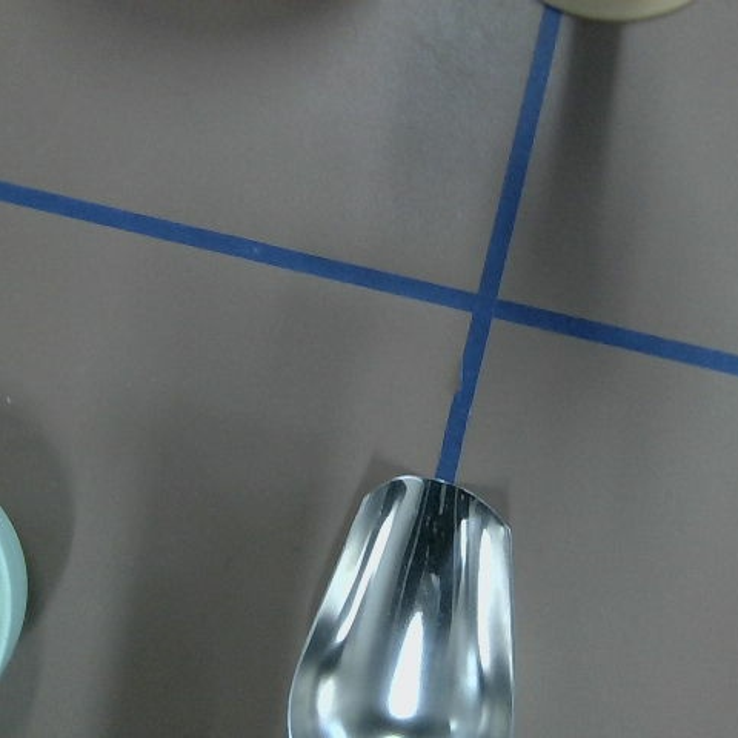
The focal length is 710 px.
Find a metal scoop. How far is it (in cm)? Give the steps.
Pixel: (406, 657)
Endpoints: (322, 607), (511, 607)
Apparent span = 511 - 322 = 189 px
Actual span ≈ 8.8 cm
Depth = focal length · actual span / apparent span = 710 · 8.8 / 189 = 33.1 cm
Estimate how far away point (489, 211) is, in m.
0.36
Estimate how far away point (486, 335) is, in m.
0.35
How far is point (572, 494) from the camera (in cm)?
34.9
